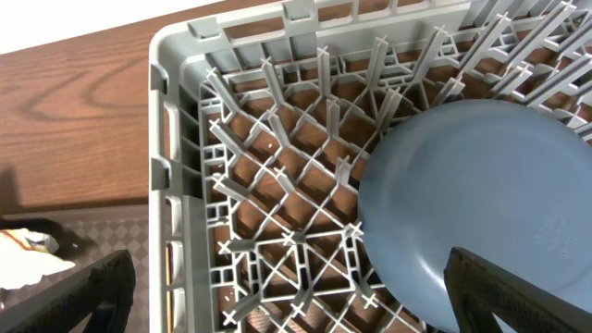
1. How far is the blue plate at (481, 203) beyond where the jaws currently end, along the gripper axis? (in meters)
about 0.112 m
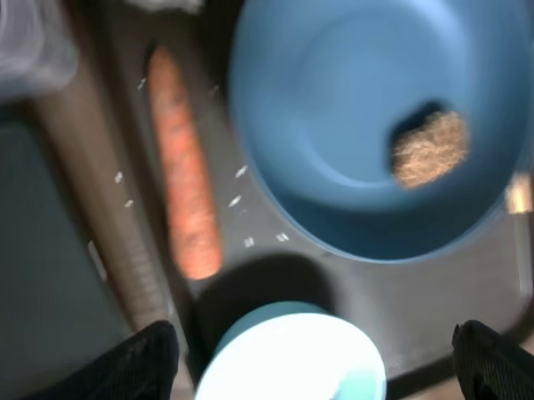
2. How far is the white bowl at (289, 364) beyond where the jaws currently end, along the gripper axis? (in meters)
about 0.123 m
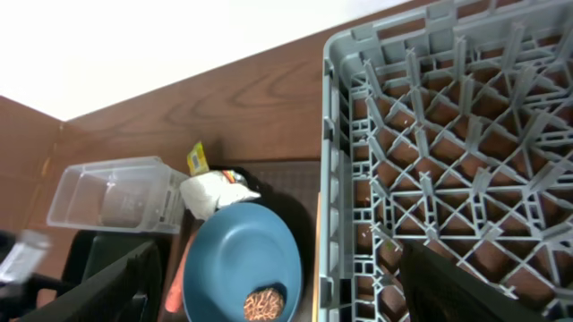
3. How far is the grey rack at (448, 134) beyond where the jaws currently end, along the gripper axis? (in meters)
about 0.282 m
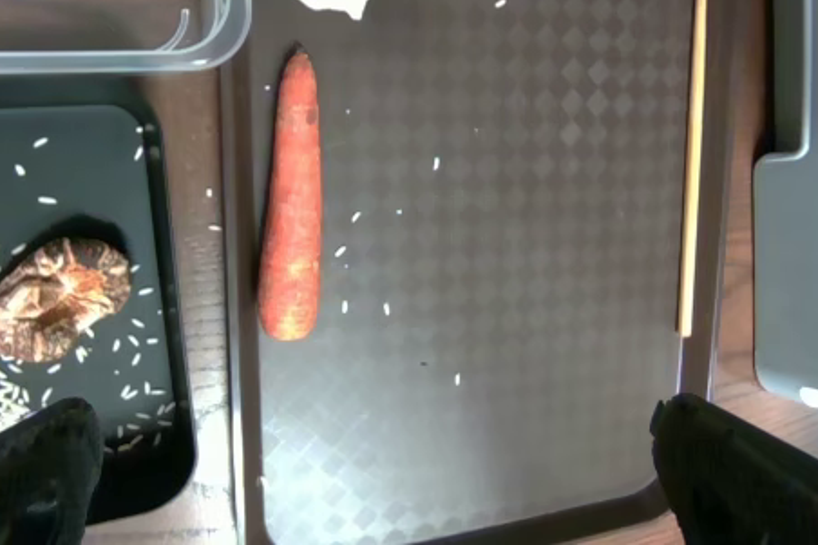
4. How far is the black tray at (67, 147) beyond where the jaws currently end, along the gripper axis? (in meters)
about 0.176 m
